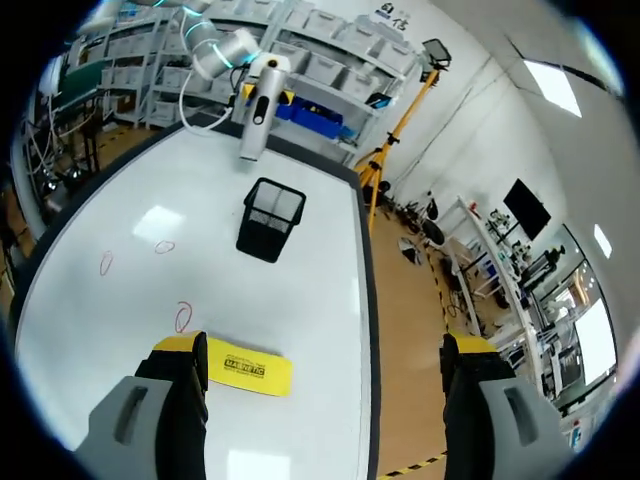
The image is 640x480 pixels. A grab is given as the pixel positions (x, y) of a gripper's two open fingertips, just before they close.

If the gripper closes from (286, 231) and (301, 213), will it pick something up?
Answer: No

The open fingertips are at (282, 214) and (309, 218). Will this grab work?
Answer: Yes

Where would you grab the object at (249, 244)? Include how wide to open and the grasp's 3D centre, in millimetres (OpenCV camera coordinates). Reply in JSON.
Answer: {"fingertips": [[235, 217], [295, 238]], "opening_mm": 90, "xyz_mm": [-82, -24, 283]}

